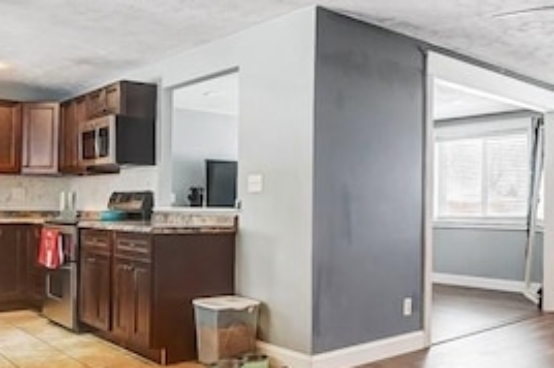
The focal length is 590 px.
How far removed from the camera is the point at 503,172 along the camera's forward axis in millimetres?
7739

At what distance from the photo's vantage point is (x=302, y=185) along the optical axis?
4.07m

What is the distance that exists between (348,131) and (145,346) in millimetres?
2095

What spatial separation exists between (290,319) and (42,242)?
9.82ft

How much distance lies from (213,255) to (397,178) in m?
1.51

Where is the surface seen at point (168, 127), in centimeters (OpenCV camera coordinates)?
(-98, -54, 607)

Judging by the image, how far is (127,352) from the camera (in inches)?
185

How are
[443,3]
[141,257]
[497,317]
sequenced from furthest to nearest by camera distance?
[497,317]
[141,257]
[443,3]

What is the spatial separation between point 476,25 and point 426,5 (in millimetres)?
606

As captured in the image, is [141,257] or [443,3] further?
[141,257]

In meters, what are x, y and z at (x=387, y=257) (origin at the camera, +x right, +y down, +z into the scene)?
(0.85, 0.55, 4.35)

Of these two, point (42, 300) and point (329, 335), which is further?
point (42, 300)

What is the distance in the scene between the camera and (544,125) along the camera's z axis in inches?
249

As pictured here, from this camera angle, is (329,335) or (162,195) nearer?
(329,335)

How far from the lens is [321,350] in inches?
155

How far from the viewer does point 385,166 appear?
4.39 metres

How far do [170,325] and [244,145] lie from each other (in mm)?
1433

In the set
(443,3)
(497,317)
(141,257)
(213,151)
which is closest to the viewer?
(443,3)

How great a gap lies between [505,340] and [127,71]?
4566 mm

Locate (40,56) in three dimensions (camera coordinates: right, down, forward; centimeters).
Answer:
(-209, -116, 602)

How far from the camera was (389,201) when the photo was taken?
14.4ft

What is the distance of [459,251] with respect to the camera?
26.8ft

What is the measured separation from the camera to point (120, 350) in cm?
478
